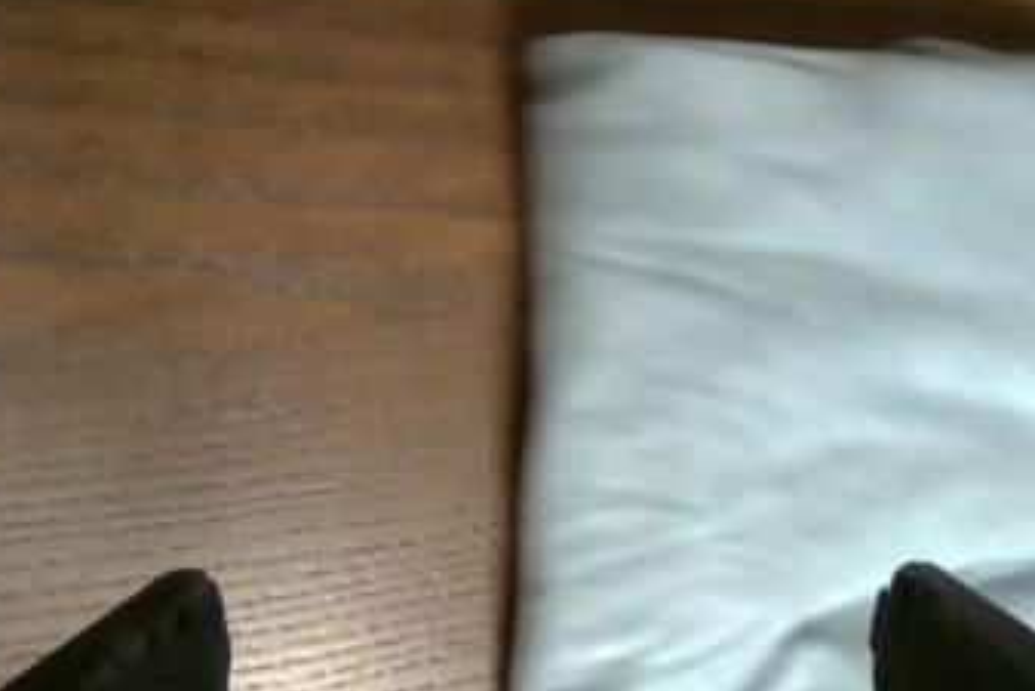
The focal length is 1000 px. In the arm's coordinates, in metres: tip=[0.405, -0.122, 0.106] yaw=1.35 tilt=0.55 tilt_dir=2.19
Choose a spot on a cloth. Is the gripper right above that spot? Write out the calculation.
Cloth: pixel (1021, 320)
Where the gripper would land: (333, 401)
Offset right in the picture ~ 0.173 m
Offset up in the picture ~ 0.011 m
Picture right, in the arm's axes = (cos(yaw), sin(yaw)) = (cos(1.35), sin(1.35)) = (0.219, 0.976)
Picture up, in the arm's axes = (-sin(yaw), cos(yaw)) = (-0.976, 0.219)
Move = offset right * picture right + offset up * picture up = 0.173 * (0.219, 0.976) + 0.011 * (-0.976, 0.219) = (0.027, 0.171) m
Target = tip + move = (0.405, -0.122) + (0.027, 0.171) = (0.432, 0.049) m
Distance to move = sqrt(0.027**2 + 0.171**2) = 0.173 m
Lined up (within 0.02 m)? 0.173 >= 0.02, so no
